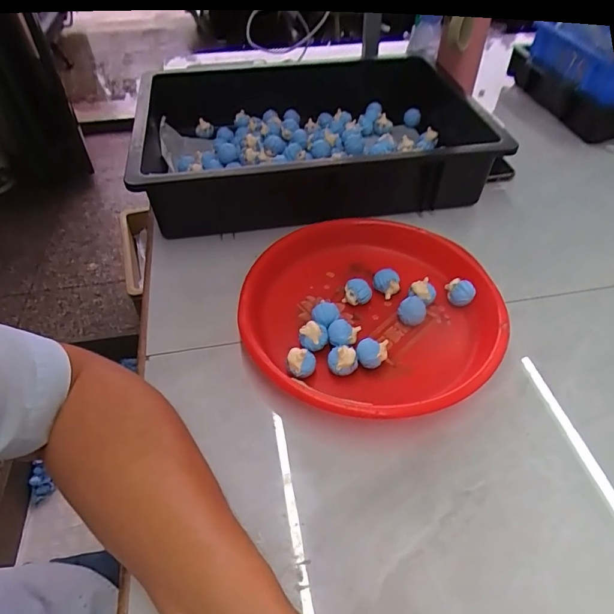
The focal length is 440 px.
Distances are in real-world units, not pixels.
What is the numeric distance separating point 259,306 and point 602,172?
54.8 cm

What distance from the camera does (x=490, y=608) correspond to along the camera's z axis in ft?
0.967

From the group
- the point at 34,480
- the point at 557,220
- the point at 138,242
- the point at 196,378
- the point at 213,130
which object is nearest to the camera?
the point at 196,378

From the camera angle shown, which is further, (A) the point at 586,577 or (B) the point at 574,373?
(B) the point at 574,373

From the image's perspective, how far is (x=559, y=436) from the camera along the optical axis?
37.2cm

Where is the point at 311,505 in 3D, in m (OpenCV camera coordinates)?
(0.003, 0.151, 0.339)

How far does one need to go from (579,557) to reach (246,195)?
1.453 feet

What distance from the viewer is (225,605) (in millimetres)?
233

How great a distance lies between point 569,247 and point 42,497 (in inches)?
46.57

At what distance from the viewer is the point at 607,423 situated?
385mm

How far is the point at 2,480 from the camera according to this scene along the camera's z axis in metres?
1.076

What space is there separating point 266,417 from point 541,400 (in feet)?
0.799

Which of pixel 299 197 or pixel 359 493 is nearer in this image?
pixel 359 493

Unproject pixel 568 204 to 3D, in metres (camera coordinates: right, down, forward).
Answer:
(0.347, -0.136, 0.589)

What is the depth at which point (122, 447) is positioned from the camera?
0.978 ft

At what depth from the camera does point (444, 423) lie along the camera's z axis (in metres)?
0.384

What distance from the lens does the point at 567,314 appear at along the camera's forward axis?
0.473 m

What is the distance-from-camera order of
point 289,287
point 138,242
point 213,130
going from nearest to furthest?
point 289,287 < point 213,130 < point 138,242

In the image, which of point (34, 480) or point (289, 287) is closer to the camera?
point (289, 287)

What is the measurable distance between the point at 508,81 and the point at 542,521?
83.0cm

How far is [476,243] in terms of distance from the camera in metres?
0.546

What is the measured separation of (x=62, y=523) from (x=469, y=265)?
1.067 meters

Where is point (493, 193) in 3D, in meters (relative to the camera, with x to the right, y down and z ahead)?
(0.256, -0.156, 0.610)
